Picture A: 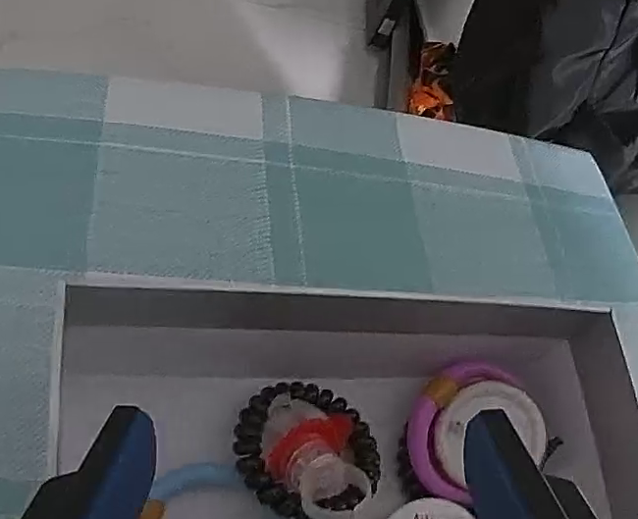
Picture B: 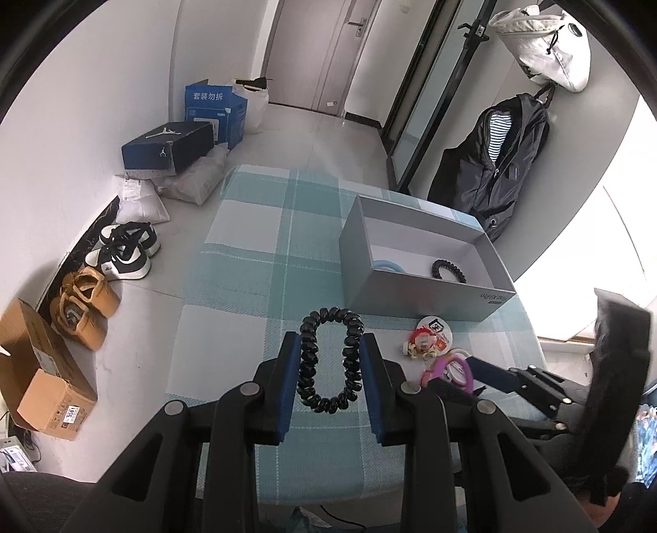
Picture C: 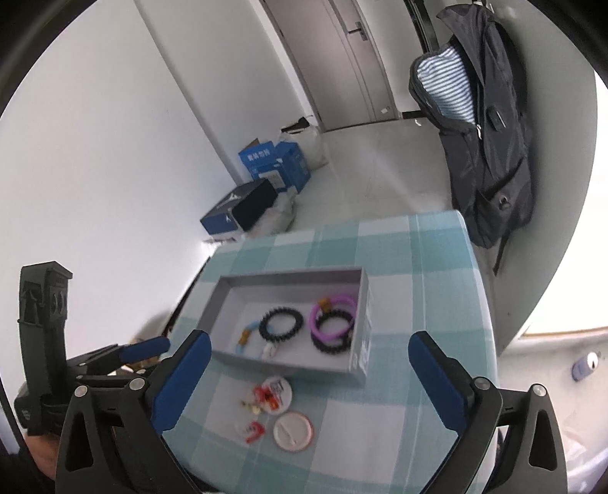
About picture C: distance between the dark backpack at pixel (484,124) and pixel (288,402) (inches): 18.0
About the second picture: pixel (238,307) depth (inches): 7.9
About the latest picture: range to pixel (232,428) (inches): 7.6
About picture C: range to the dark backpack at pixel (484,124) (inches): 9.8
